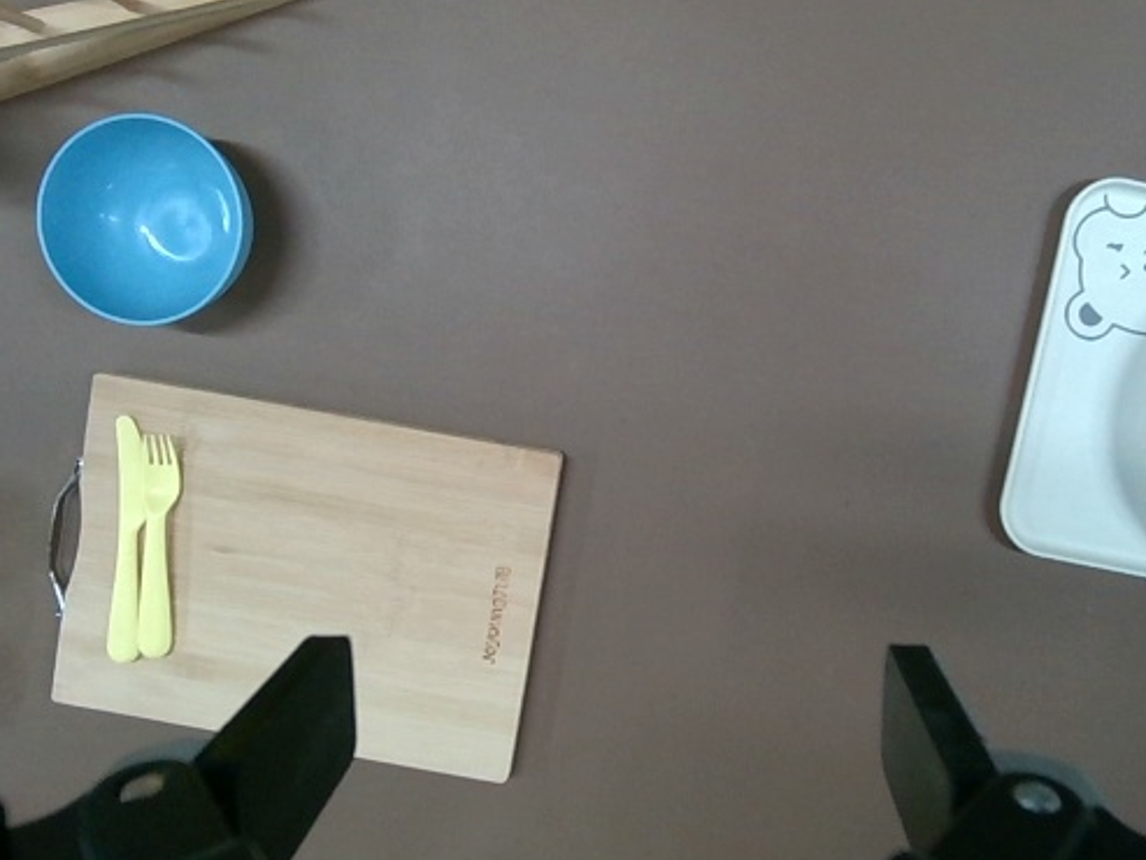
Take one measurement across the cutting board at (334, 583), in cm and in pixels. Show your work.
True size ≈ 32.6 cm
Endpoints: (79, 539), (535, 618)
Apparent size = √((535 − 79)² + (618 − 539)²) = 463 px
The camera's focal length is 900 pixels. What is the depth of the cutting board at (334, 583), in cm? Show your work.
Distance from the camera = focal length × true size / apparent size = 900 × 32.6 / 463 = 63.4 cm
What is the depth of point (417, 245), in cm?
62.4
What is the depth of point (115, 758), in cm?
64.5
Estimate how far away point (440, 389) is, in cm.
62.9
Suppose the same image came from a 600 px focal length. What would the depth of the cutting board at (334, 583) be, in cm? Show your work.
Distance from the camera = focal length × true size / apparent size = 600 × 32.6 / 463 = 42.2 cm
